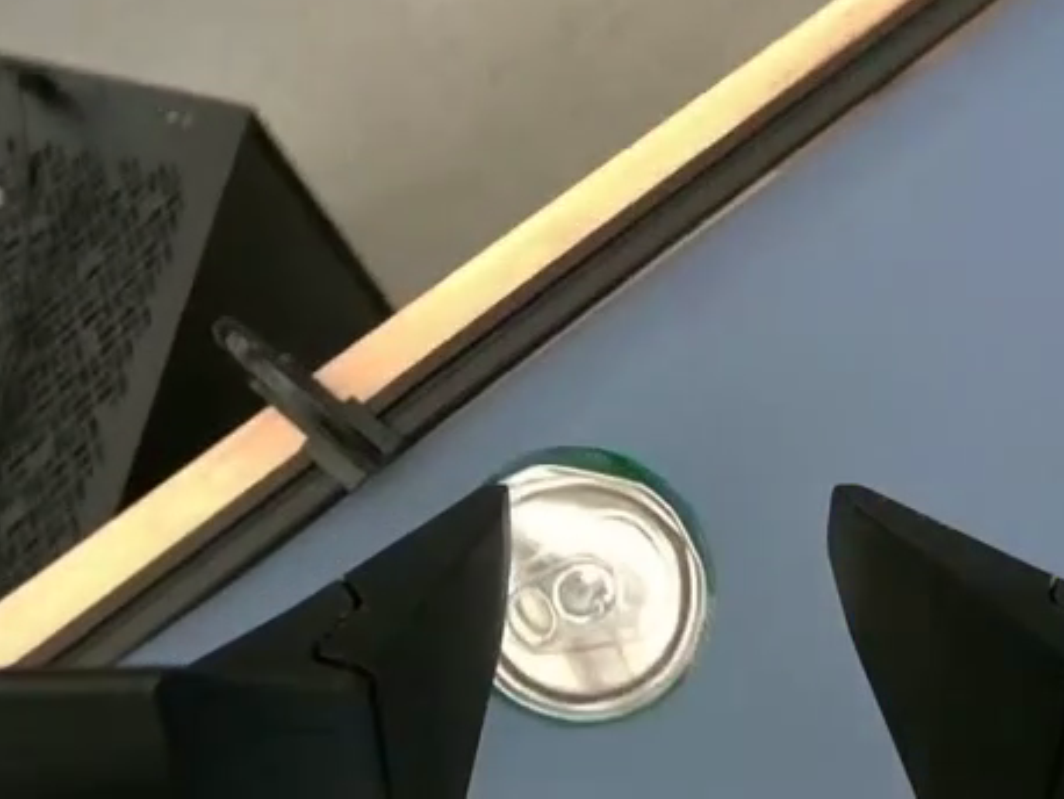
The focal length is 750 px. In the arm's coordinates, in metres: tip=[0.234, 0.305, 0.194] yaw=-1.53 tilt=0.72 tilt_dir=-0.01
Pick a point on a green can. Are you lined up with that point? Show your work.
Green can: at (584, 591)
Spot straight below the gripper: (639, 573)
Gap right in the picture ~ -0.011 m
Gap up in the picture ~ -0.004 m
Picture right, in the arm's axes = (cos(yaw), sin(yaw)) = (cos(-1.53), sin(-1.53)) = (0.041, -0.999)
Picture up, in the arm's axes = (-sin(yaw), cos(yaw)) = (0.999, 0.041)
Move = gap right * picture right + gap up * picture up = -0.011 * (0.041, -0.999) + (-0.004) * (0.999, 0.041) = (-0.004, 0.011) m
New position = tip + move = (0.234, 0.305) + (-0.004, 0.011) = (0.230, 0.316) m
Length of the move = sqrt((-0.004)**2 + 0.011**2) = 0.012 m
Lined up (within 0.02 m)? 0.012 < 0.02, so yes
